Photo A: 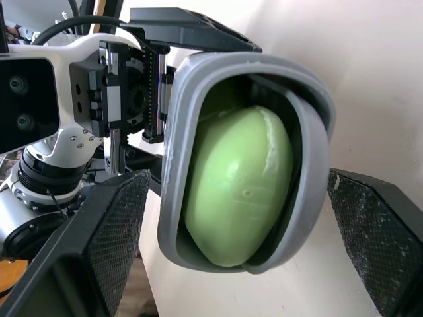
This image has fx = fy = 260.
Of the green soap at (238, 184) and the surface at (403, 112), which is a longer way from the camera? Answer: surface at (403, 112)
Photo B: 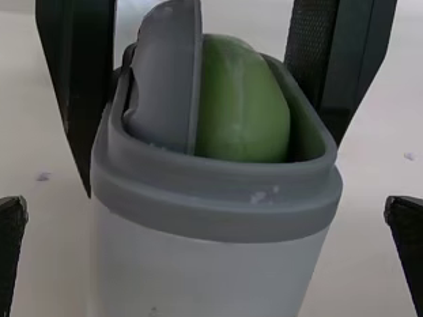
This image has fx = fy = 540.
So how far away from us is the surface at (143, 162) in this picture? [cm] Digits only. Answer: 8.3
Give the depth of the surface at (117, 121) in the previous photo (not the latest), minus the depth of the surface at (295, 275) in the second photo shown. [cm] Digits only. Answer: 5.3
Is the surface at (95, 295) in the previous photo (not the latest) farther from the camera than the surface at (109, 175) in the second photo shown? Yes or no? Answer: No
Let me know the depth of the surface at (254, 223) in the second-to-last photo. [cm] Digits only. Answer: 6.7
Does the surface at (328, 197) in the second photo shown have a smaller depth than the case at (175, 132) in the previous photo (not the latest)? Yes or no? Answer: No
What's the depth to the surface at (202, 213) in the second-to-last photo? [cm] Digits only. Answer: 7.0
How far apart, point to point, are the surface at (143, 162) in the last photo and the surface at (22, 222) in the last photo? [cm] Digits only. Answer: 2.9
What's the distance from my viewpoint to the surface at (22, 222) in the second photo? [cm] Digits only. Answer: 9.4
